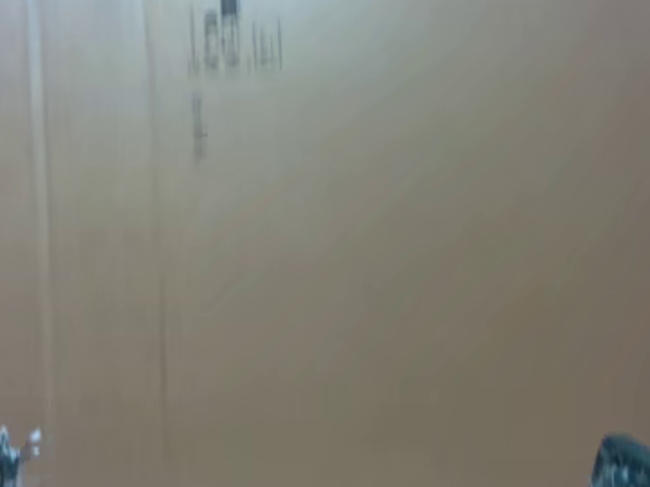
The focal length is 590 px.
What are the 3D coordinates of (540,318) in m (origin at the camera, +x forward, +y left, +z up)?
(0.658, -0.240, -0.084)

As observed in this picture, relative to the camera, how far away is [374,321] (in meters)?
0.660

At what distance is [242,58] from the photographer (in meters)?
0.669

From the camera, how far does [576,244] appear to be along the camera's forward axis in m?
0.657

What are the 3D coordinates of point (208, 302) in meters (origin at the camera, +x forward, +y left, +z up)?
(0.664, 0.133, -0.067)

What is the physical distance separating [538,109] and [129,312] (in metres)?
0.516

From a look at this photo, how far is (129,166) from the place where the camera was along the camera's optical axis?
2.193 ft

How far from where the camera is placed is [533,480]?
659mm

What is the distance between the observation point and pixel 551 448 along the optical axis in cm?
66.0

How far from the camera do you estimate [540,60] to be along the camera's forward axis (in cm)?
65.6

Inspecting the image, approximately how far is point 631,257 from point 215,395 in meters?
0.491

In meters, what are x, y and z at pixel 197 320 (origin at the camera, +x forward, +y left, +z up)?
(0.664, 0.146, -0.088)

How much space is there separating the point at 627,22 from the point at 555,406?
0.435 meters

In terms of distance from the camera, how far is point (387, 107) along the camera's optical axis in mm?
660

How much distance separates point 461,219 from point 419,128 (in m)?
0.111

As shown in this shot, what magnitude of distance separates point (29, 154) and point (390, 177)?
41.8 centimetres

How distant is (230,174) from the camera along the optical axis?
665 millimetres

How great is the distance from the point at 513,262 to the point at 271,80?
1.118 ft
